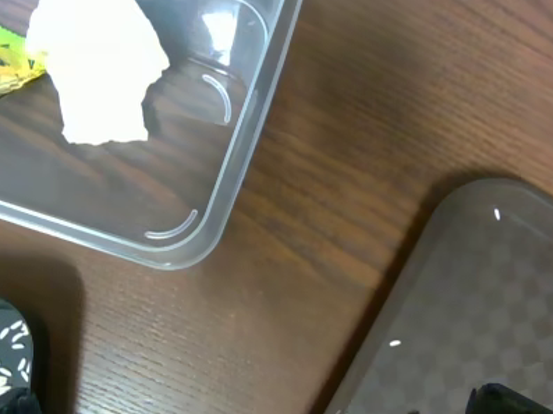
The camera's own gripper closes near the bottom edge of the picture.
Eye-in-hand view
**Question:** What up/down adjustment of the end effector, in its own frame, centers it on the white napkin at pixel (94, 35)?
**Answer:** up 70 millimetres

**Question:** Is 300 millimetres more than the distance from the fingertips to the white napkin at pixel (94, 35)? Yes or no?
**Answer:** yes

